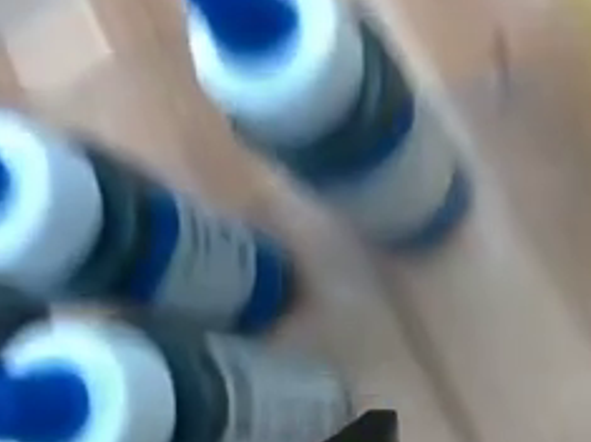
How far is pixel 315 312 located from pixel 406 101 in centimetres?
8.8

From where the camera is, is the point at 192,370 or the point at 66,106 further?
the point at 66,106

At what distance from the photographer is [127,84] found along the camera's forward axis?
0.278 metres

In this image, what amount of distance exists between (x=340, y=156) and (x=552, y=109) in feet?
0.295

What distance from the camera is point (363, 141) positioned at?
0.158 m

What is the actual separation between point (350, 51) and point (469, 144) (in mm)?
95

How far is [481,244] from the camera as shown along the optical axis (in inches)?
8.70

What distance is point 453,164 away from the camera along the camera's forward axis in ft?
0.692

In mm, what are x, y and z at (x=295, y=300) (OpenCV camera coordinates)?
(1, 23, 239)

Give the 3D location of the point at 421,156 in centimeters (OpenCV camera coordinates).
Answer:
(2.8, -1.4, 18.0)

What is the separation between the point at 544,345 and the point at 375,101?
9.2 cm

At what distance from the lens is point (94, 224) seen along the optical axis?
0.165m

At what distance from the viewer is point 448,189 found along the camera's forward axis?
0.673ft

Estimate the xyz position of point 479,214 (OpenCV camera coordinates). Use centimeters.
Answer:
(5.1, -0.2, 22.3)

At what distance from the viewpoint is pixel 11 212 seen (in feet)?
0.509

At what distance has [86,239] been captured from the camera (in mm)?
164

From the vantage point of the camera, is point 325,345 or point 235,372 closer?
point 235,372

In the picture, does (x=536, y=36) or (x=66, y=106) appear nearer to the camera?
(x=536, y=36)

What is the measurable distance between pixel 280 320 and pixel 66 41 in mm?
120

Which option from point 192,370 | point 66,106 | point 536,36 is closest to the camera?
point 192,370

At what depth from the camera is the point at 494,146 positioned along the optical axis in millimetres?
226

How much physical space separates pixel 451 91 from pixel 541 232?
4.9 cm

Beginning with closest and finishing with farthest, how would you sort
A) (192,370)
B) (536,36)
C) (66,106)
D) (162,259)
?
(192,370), (162,259), (536,36), (66,106)
